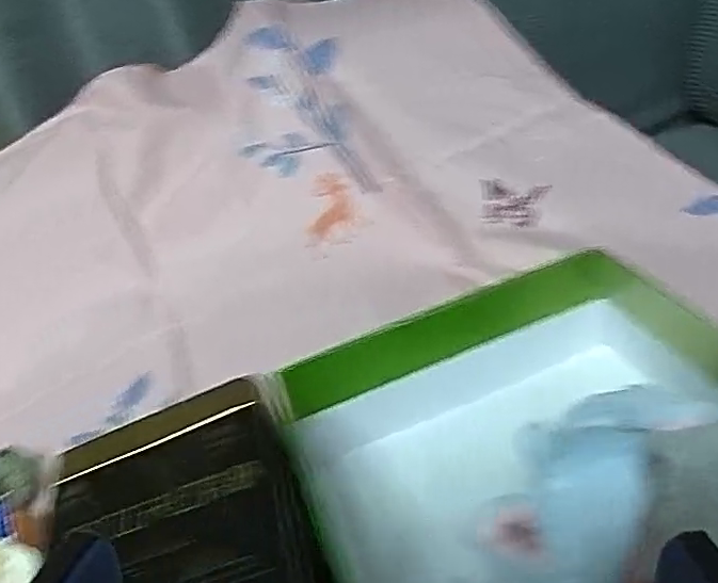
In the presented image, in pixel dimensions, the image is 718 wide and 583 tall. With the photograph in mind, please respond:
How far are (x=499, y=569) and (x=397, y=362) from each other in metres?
0.125

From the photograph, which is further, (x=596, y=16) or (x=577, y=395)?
(x=596, y=16)

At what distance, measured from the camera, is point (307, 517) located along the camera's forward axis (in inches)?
9.34

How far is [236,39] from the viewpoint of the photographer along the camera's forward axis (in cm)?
67.7

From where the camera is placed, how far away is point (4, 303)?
1.951 ft

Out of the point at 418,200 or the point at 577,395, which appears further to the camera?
the point at 418,200

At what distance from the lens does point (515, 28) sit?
0.708 m

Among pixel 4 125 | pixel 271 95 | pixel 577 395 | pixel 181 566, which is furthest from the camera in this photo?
pixel 4 125

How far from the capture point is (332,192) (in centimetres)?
59.7

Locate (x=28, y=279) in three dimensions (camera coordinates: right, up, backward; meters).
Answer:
(-0.332, 0.018, -0.600)

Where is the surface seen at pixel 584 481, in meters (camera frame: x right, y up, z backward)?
(0.081, -0.067, -0.218)

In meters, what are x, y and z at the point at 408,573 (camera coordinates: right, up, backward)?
(0.022, -0.133, -0.289)

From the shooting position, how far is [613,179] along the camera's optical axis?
537 mm

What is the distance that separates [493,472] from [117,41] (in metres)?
0.933

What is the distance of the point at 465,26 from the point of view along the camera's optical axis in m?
0.657

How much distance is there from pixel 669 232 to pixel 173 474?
0.411m

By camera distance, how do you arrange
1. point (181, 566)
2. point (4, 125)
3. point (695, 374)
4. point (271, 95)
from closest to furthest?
point (181, 566), point (695, 374), point (271, 95), point (4, 125)

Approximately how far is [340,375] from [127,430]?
115 mm

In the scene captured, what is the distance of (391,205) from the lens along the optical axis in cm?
57.2

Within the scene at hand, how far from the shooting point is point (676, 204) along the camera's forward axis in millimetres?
502

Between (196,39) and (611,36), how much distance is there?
64.5 centimetres

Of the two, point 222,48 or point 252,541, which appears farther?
point 222,48

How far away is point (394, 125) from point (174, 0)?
0.588 metres
